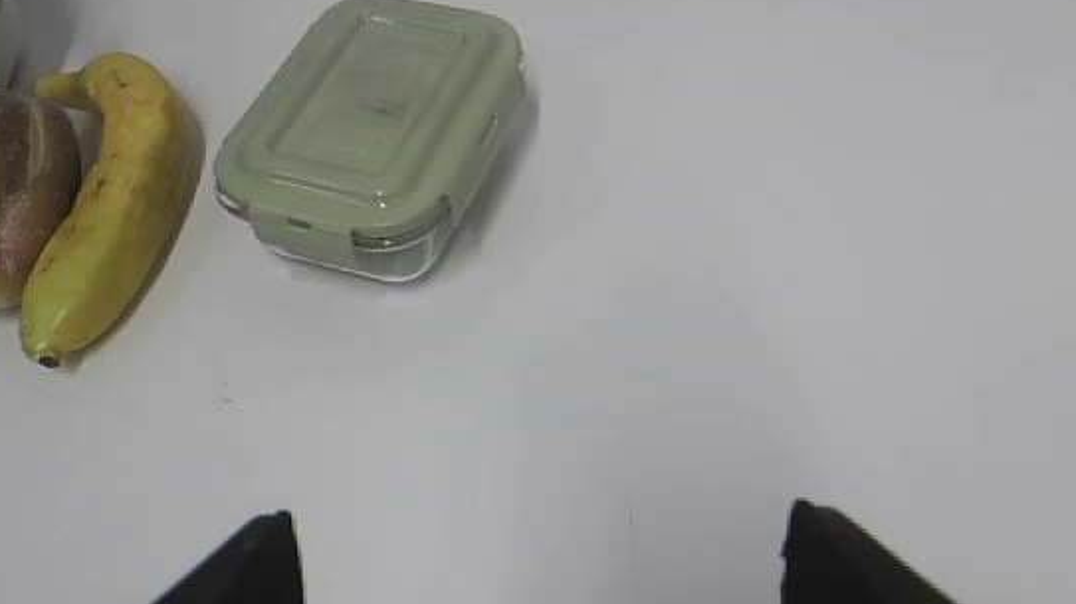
true width of the green lunch box lid - 0.104 metres
